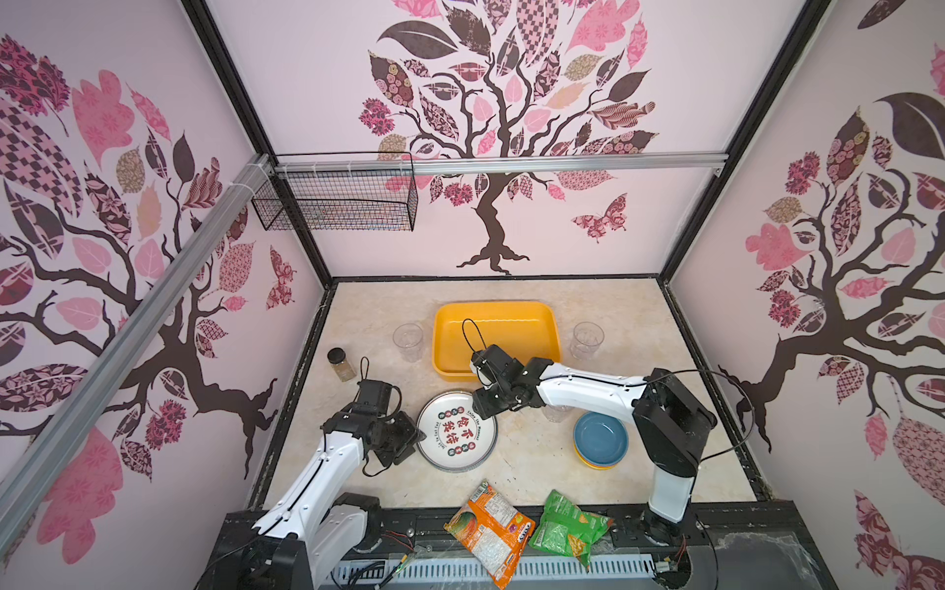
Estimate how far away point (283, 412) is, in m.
0.989
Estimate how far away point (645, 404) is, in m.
0.482
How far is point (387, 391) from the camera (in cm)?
71.5
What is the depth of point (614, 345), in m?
1.063
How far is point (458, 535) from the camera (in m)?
0.739
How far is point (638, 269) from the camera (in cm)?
127.2
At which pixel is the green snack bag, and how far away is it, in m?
(564, 528), 0.710 m
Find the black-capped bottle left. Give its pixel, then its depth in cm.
(343, 370), 94.0 cm
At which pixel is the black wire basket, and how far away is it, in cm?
(386, 201), 81.7 cm
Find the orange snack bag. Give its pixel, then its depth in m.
(493, 530), 0.734 m
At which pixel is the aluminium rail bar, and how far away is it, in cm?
(252, 178), 82.5 cm
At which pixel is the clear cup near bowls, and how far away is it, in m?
(556, 414), 0.898 m
